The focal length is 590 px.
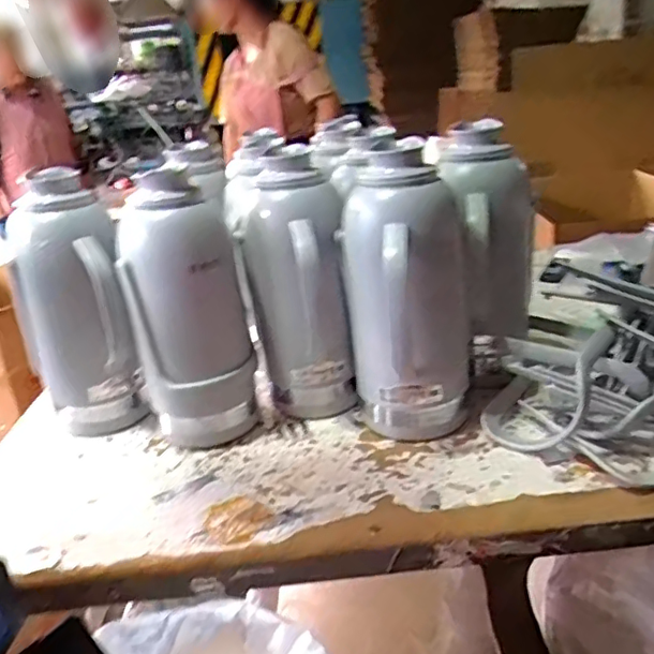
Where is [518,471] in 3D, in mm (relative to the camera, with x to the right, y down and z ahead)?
(237, 178, 736)

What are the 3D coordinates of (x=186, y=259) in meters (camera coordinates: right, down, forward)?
(-0.182, -0.086, 0.767)

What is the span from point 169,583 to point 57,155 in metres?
2.33

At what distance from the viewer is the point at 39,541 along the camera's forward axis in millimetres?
691

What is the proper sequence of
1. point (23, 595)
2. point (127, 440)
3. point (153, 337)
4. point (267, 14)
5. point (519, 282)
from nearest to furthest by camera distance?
point (23, 595) < point (153, 337) < point (127, 440) < point (519, 282) < point (267, 14)

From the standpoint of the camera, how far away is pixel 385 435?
0.83 m

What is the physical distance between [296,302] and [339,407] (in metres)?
0.20

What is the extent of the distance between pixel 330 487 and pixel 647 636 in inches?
19.17

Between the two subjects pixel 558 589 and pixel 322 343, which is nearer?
pixel 322 343

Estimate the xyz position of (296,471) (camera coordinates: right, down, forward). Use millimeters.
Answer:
(-40, 190, 784)

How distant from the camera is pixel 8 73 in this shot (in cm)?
225.9

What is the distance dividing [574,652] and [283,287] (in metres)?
0.65

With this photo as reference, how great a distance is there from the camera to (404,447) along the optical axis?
0.81 meters

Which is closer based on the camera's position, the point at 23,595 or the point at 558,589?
the point at 23,595

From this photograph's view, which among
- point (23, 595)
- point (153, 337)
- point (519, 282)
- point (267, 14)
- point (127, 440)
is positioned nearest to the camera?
point (23, 595)

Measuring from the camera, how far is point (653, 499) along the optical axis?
672mm

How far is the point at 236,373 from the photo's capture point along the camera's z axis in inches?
34.29

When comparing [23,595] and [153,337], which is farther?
[153,337]

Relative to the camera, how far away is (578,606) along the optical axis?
0.88 metres

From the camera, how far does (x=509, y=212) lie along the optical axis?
927 millimetres

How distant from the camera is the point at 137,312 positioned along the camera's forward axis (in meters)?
0.79

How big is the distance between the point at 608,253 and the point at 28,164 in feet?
7.51

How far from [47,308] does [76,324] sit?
0.04 m
